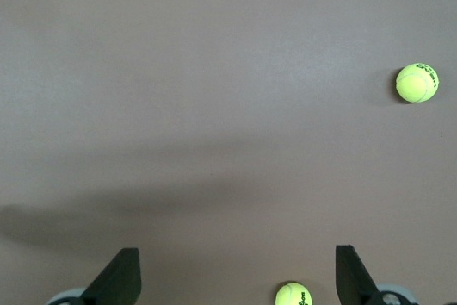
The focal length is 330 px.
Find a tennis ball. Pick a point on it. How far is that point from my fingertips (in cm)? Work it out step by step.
Where the fingertips would meet: pixel (238, 251), depth ≈ 16.4 cm
Tennis ball: pixel (417, 81), depth ≈ 55.1 cm
Forward = object depth - fingertip depth = 55.1 - 16.4 = 38.7 cm
Right of the fingertips ≈ 27.3 cm
Down from the fingertips ≈ -14.0 cm
Total distance = sqrt(forward^2 + right^2 + down^2) = sqrt(38.7^2 + 27.3^2 + (-14.0)^2) = 49.4 cm
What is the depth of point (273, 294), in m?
0.649
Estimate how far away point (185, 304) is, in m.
0.652
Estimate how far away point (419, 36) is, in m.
0.596
